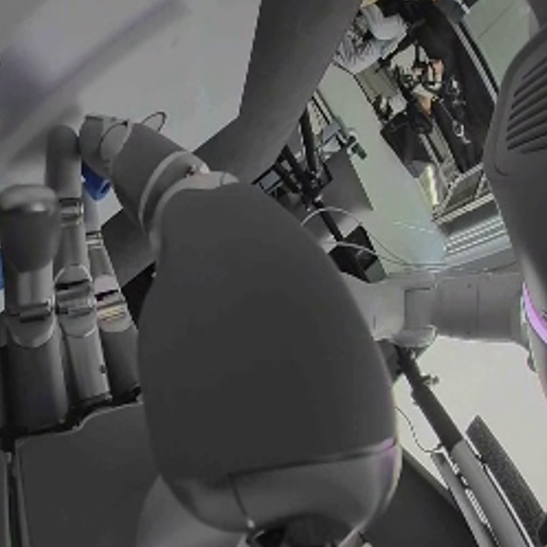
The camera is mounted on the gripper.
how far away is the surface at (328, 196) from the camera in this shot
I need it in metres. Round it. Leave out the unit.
1.57
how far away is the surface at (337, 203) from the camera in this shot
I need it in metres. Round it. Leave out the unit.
1.63
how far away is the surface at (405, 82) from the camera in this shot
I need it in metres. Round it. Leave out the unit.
2.54
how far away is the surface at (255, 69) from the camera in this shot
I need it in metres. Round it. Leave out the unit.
0.21
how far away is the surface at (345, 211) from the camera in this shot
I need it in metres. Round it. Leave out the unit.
1.62
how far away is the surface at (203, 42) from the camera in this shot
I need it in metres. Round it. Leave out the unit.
0.13
